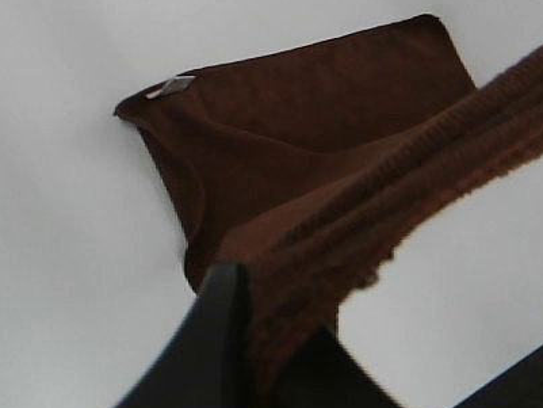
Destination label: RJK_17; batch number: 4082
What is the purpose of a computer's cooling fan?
A cooling fan moves air through a computer to carry heat away from its components.
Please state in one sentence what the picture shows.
The picture shows a brown cloth with a small white tag on a pale surface, partly lifted by a dark gripper.
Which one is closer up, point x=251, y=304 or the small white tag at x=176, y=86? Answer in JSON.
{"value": "point x=251, y=304"}
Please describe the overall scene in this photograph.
A brown cloth lies partly spread on a plain, pale surface, with a small white tag near one of its corners. Part of the cloth is gathered and raised toward the camera, where dark gripper fingers appear at the lower edge. Another dark object is partly visible in the lower right corner.
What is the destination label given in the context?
The destination label is RJK_17.
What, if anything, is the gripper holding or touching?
The gripper is holding part of a brown cloth.
